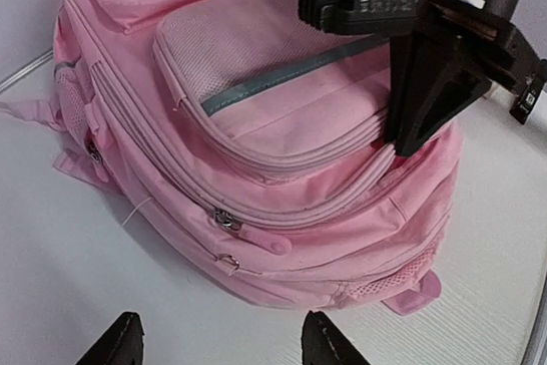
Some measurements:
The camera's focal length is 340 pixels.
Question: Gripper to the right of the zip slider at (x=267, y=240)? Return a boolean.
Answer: false

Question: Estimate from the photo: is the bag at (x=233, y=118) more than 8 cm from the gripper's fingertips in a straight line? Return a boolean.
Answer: true

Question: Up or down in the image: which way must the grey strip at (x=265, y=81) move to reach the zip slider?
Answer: down

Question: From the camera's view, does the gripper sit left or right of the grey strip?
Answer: left

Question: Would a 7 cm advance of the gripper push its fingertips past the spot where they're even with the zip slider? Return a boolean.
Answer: false

